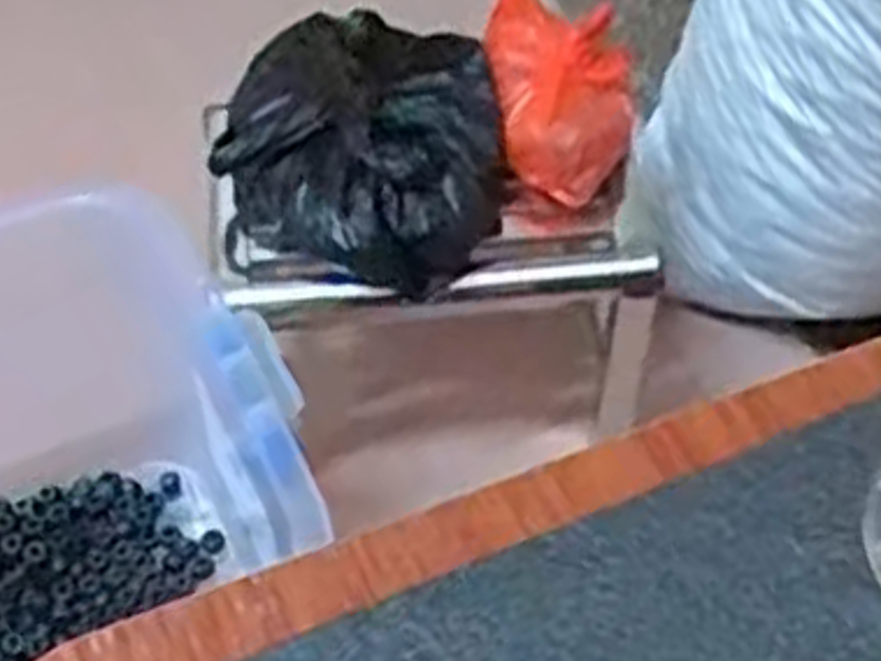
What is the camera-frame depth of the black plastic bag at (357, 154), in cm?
88.6
